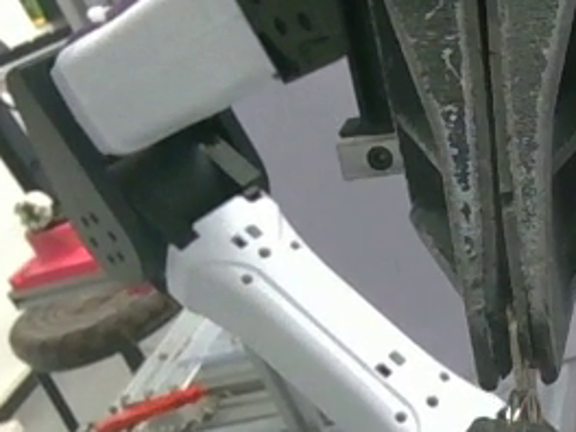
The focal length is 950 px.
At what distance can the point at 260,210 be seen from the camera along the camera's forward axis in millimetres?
536

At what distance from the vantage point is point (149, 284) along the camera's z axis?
535 millimetres

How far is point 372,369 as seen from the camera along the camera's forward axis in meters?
0.48

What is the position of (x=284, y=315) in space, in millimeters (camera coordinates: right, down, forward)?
(0, 51, 500)

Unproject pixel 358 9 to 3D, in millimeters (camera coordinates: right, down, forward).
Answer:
(16, -45, 216)

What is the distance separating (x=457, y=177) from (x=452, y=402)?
34.1 cm

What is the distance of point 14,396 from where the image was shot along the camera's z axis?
128.92 inches

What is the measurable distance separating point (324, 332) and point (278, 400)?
38.0 centimetres

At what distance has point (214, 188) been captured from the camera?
1.766 feet

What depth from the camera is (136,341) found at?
5.533 ft

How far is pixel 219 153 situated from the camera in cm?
54.6

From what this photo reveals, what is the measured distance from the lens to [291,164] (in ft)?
2.55

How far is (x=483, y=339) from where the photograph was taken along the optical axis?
0.14 meters

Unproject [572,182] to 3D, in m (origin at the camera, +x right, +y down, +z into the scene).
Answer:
(0.059, -0.008, 0.193)

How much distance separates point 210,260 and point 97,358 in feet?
4.11
